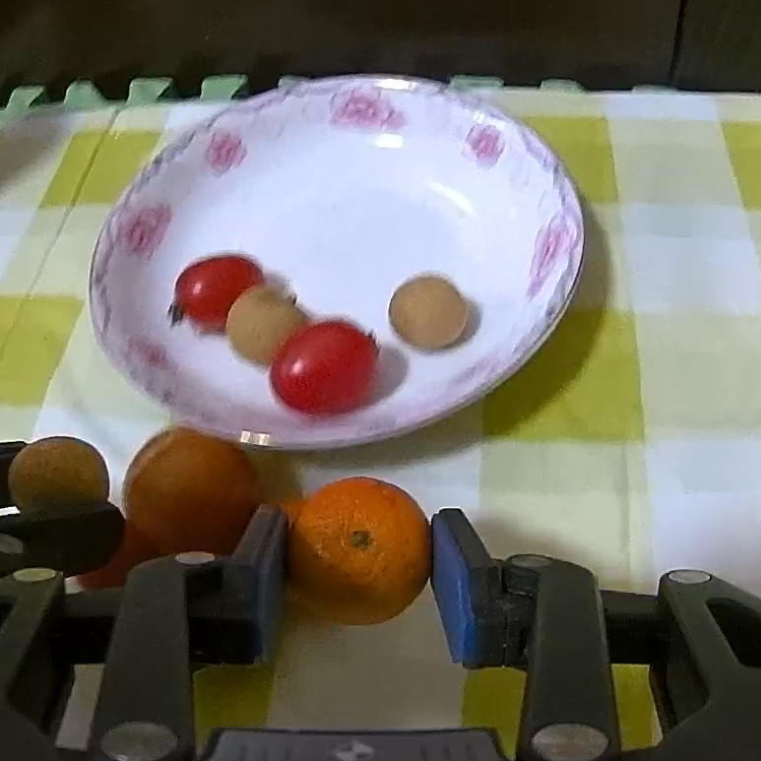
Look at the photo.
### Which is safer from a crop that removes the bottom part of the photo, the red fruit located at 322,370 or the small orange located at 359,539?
the red fruit

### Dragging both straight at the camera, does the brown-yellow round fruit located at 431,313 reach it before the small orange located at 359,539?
no

